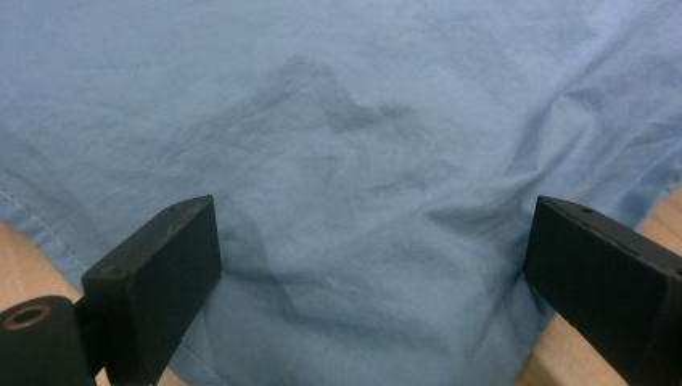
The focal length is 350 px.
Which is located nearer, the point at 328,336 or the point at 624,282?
the point at 624,282

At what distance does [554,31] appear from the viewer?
0.153 meters

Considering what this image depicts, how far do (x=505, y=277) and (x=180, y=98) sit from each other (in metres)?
0.123

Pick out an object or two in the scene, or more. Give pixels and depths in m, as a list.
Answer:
- wrinkled fabric (346, 161): 0.118 m

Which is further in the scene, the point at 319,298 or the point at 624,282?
the point at 319,298

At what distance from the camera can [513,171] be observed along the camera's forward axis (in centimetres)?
11.5

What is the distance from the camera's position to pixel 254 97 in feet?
0.416

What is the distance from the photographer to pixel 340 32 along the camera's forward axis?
0.151 m

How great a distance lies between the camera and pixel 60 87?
0.413 ft

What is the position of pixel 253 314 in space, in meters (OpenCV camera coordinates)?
(-0.024, 0.033, 0.096)

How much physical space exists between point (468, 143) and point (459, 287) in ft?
0.167

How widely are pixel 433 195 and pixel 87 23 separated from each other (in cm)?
16.2

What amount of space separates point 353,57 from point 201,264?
0.102m

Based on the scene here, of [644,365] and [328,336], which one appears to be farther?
[328,336]

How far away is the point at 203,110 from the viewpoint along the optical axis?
12.1cm

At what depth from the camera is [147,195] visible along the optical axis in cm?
10.8

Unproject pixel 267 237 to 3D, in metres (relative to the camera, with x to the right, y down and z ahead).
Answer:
(-0.021, 0.013, 0.100)

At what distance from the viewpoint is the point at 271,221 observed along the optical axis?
103mm
